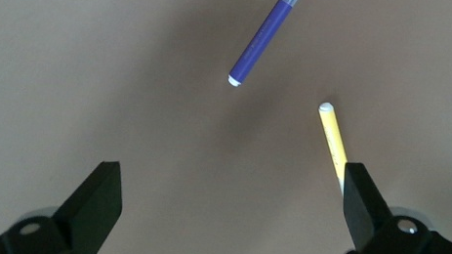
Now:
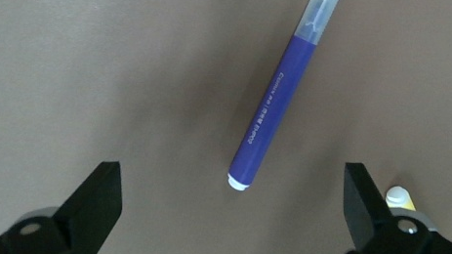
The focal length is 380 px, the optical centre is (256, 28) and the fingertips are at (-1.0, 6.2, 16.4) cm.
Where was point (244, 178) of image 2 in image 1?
[238, 78]
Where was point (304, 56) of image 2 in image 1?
[284, 12]
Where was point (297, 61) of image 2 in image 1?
[280, 14]
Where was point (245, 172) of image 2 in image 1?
[240, 75]
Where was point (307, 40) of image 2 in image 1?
[287, 3]
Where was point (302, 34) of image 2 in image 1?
out of view
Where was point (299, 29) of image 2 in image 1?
out of view
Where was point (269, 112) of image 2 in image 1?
[259, 42]
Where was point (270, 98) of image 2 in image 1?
[261, 33]
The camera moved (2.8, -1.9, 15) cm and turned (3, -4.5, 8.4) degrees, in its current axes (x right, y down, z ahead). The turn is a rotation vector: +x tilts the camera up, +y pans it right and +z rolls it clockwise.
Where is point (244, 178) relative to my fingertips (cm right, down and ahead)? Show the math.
Same point in image 1: (238, 78)
Lens distortion: small
Corrected for the turn = (238, 78) rotated by (-3, 4.5, -8.4) degrees = (277, 98)
Shift in y = 98 - 178 = -80 px
Pixels from centre = 98 - 28 = 70 px
Depth = (focal length · move down - pixels from centre · move ahead) / shift = (380 · (-1.9) - 70 · 15) / (-80) = (-722 - 1050) / (-80) = -1772 / (-80) = 22.1 cm
Right of the camera = (x - centre x) · depth / focal length = (244 - 256) · 22.1 / 380 = -0.7 cm
Down from the camera = (y - centre y) · depth / focal length = (178 - 28) · 22.1 / 380 = 8.7 cm
Offset = (right, down, depth) - fingertips = (-0.7, 8.7, 22.1) - (-1.0, 6.2, 16.4) = (0.3, 2.5, 5.7) cm
Between the fingers? no
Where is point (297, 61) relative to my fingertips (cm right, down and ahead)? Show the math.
Same point in image 1: (280, 14)
Lens distortion: small
Corrected for the turn = (280, 14) rotated by (-3, 4.5, -8.4) degrees = (309, 28)
Shift in y = 28 - 61 = -33 px
Pixels from centre = 28 - 28 = 0 px
Depth = (focal length · move down - pixels from centre · move ahead) / shift = (380 · (-1.9) - 0 · 15) / (-33) = (-722 - 0) / (-33) = -722 / (-33) = 21.9 cm
Right of the camera = (x - centre x) · depth / focal length = (297 - 256) · 21.9 / 380 = 2.4 cm
Down from the camera = (y - centre y) · depth / focal length = (61 - 28) · 21.9 / 380 = 1.9 cm
Offset = (right, down, depth) - fingertips = (2.4, 1.9, 21.9) - (-1.0, 6.2, 16.4) = (3.4, -4.3, 5.5) cm
Between the fingers? no
